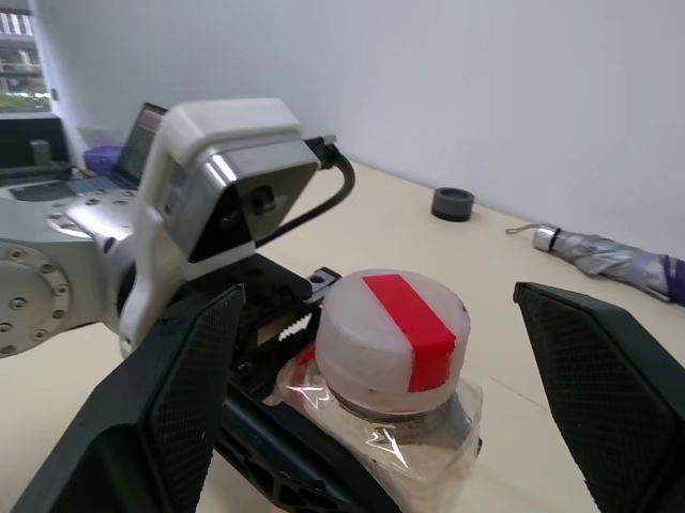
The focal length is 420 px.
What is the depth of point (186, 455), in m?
0.067
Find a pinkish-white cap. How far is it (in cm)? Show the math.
Pixel: (393, 336)
Opposite edges: (319, 327), (464, 356)
Size in pixels = √((464 − 319)² + (356 − 327)²) = 148 px
True size ≈ 3.7 cm
Distance from the camera = focal length × true size / size in pixels = 420 × 3.7 / 148 = 10.5 cm
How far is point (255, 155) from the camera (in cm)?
12.4
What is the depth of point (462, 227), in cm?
64.2
